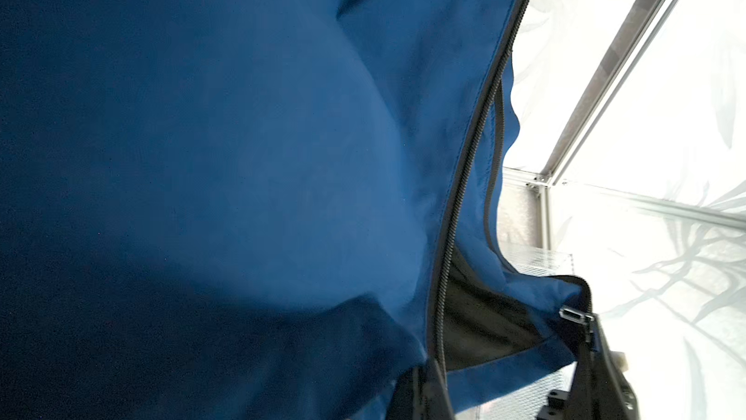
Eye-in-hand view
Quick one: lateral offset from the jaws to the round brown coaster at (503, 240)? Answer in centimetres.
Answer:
I can't see the round brown coaster here.
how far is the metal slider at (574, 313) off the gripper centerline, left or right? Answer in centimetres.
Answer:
Just about 13.2 cm right.
